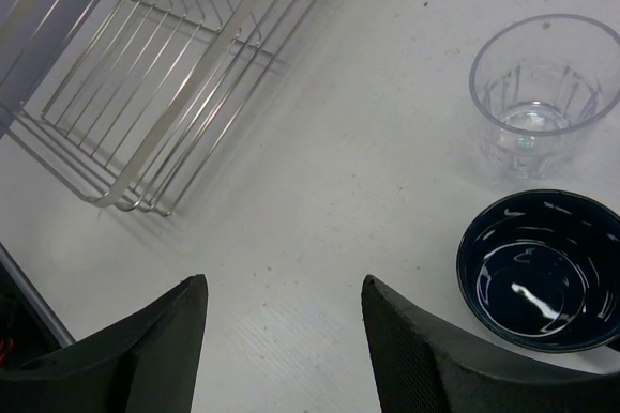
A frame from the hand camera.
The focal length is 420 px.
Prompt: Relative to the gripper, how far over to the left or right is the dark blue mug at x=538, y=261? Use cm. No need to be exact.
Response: 18 centimeters to the right.

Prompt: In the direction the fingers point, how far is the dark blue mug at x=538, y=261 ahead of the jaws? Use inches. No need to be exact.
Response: About 3 inches.

